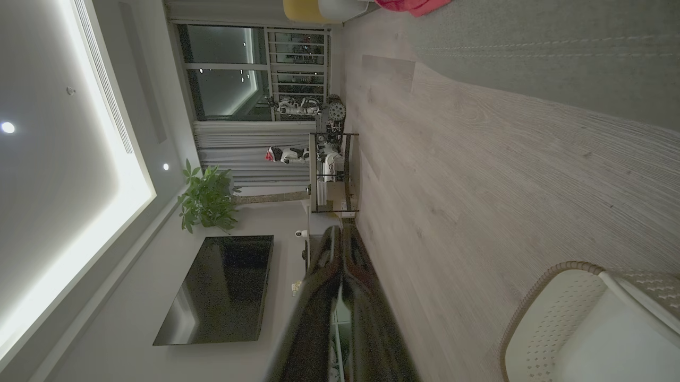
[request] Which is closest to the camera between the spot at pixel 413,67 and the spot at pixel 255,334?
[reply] spot at pixel 413,67
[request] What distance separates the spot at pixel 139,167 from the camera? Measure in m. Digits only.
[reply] 3.38
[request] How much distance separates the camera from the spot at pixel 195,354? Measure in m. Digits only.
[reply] 2.01
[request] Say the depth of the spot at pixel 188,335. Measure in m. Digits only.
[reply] 2.12
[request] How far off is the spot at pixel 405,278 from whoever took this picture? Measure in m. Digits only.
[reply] 1.43
